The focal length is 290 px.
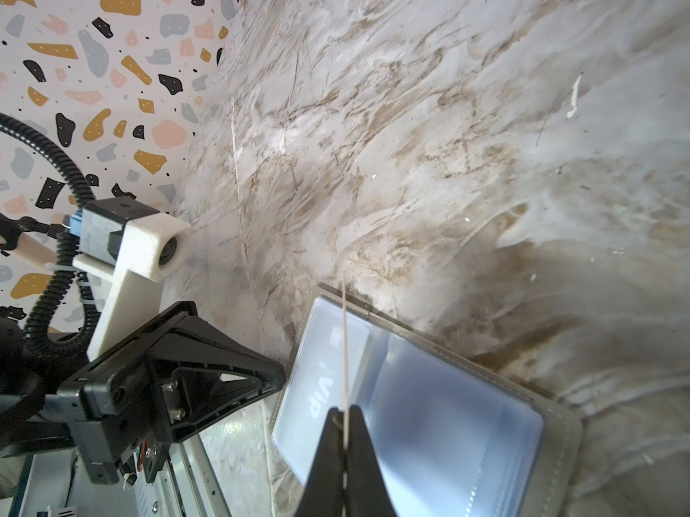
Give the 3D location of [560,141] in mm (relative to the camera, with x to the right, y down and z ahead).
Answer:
(94, -48, 126)

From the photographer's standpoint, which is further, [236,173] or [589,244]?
[236,173]

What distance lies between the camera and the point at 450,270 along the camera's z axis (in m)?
0.149

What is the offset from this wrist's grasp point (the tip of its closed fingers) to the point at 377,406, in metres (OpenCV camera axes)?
(0.018, 0.020, 0.053)

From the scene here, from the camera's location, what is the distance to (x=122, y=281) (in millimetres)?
162

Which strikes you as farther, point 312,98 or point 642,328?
point 312,98

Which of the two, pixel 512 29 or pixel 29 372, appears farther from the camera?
pixel 29 372

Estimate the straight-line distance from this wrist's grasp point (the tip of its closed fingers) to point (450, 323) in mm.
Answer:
74

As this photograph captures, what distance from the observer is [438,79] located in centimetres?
18.1

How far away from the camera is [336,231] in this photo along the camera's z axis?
21.6 centimetres

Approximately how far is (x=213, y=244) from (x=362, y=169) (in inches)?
9.81

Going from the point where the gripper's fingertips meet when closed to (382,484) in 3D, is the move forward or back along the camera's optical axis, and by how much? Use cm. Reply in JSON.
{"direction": "back", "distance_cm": 3.0}

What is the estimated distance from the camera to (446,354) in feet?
0.461

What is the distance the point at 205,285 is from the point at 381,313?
27.2cm

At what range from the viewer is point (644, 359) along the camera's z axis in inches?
3.76

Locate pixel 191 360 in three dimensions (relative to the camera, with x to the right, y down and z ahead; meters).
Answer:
(-0.094, 0.058, 0.178)

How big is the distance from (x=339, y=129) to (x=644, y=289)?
0.209 metres

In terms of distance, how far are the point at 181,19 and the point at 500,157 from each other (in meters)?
0.707

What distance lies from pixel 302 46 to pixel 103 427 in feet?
1.180

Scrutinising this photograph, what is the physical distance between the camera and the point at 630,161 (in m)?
0.109

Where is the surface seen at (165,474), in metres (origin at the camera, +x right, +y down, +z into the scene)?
(-0.196, 0.222, 0.320)

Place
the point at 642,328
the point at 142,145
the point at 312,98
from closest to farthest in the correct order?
the point at 642,328 < the point at 312,98 < the point at 142,145

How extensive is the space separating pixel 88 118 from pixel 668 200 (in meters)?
0.747

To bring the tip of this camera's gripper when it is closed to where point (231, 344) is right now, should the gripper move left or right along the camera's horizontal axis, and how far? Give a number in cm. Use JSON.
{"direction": "left", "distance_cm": 7.6}

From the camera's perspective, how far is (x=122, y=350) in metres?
0.174

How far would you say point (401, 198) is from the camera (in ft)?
0.590

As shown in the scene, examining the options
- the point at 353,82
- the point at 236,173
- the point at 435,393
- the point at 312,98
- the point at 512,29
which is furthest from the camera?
the point at 236,173
